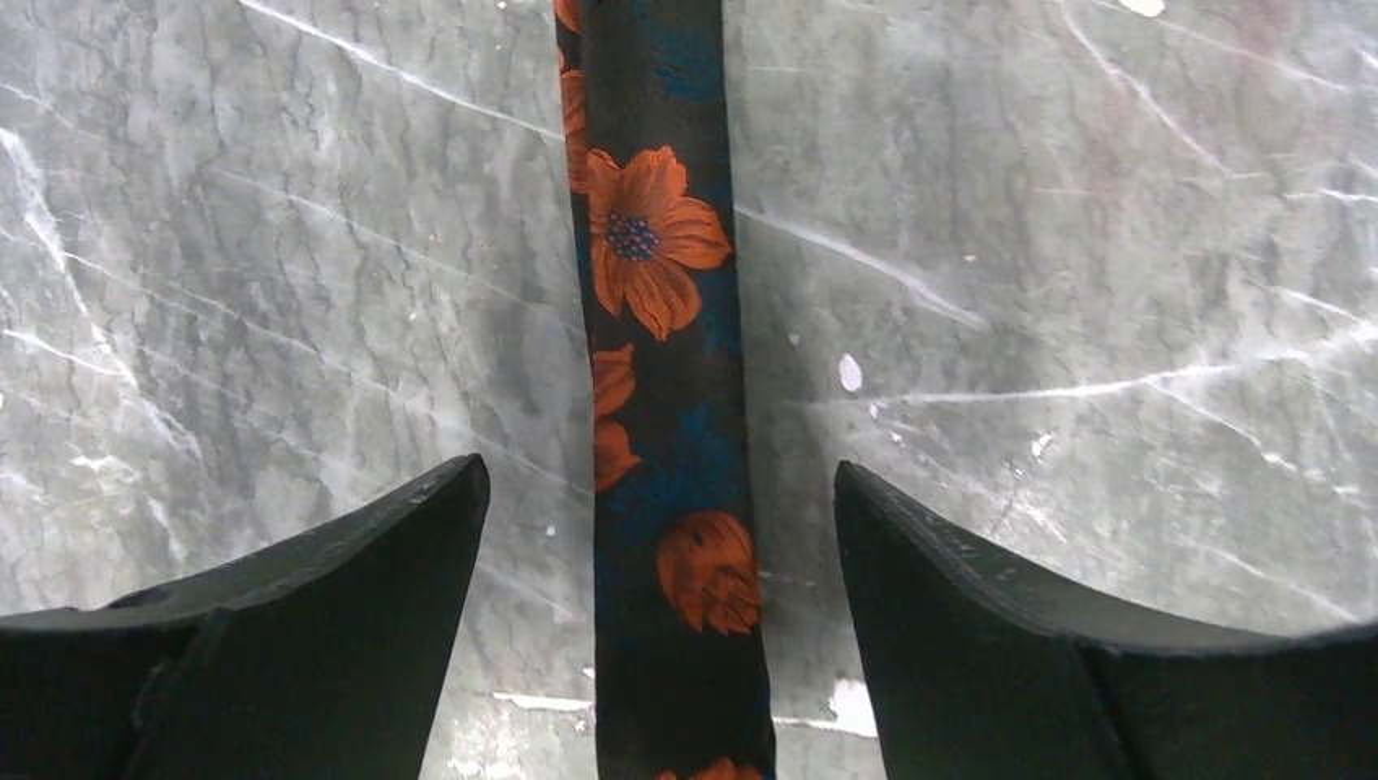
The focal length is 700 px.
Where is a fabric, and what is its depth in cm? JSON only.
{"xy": [681, 681], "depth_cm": 13.1}
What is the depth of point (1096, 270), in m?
0.159
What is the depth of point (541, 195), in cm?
17.2
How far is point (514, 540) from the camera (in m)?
0.175
